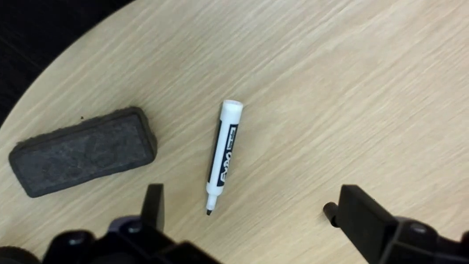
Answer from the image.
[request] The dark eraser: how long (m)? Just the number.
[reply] 0.127
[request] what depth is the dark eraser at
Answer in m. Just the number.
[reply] 0.282
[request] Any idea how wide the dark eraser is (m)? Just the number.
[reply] 0.051
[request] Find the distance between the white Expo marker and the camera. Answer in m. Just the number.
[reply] 0.299
